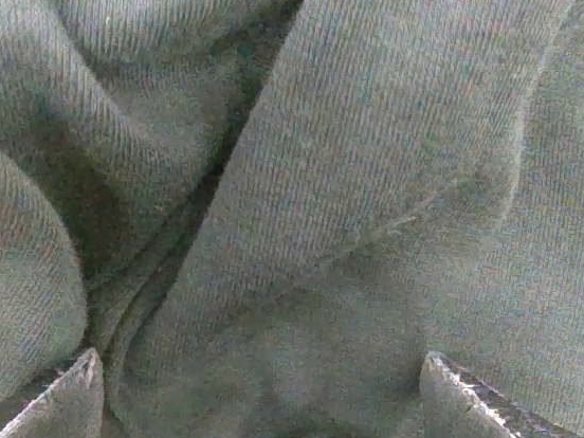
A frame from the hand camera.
quick q: the dark fabric at <469, 133> farther from cam than the point at <180, 415>? Return JSON. -> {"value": false}
Who's farther from the camera here, the point at <124, 369> or the point at <508, 40>? Return JSON. -> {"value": "point at <124, 369>"}
Tell me the distance from the camera to the point at <195, 265>. I need it in cm. Return JSON. -> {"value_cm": 12.4}
Please verify whether the lens is less than 30 cm from the point at <128, 116>. Return JSON. -> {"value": true}
Distance of the point at <322, 239> from the lens (cm)? Return JSON. -> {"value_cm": 12.0}
